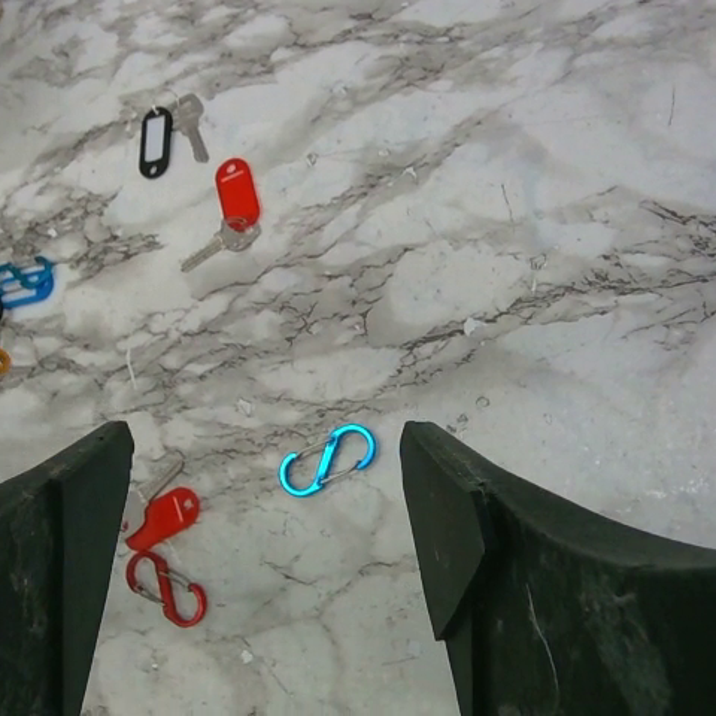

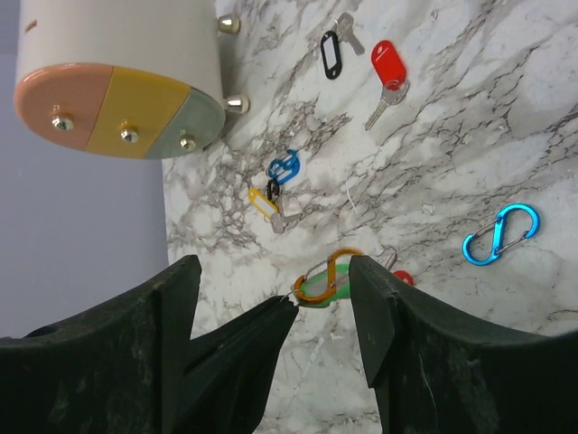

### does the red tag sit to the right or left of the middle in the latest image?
Right.

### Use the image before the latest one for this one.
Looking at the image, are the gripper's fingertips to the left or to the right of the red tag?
Right.

